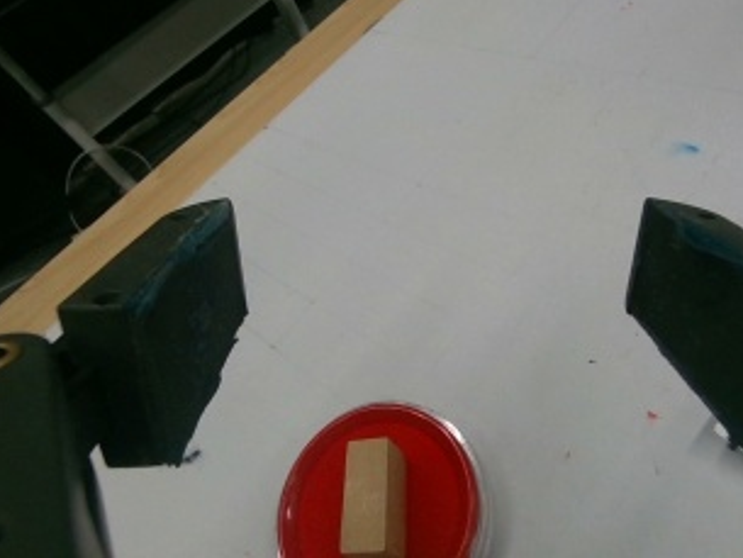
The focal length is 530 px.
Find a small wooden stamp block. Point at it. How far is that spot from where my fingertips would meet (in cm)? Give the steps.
Where the fingertips would meet: pixel (432, 243), depth ≈ 10.8 cm
Small wooden stamp block: pixel (371, 495), depth ≈ 16.8 cm
Ahead = object depth - fingertip depth = 16.8 - 10.8 = 6.0 cm
Right of the fingertips ≈ -1.7 cm
Down from the fingertips ≈ 7.8 cm
Straight-line distance = sqrt(ahead^2 + right^2 + down^2) = sqrt(6.0^2 + (-1.7)^2 + 7.8^2) = 10.0 cm
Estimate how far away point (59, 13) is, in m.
1.320
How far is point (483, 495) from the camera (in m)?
0.183
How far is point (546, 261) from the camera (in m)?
0.246
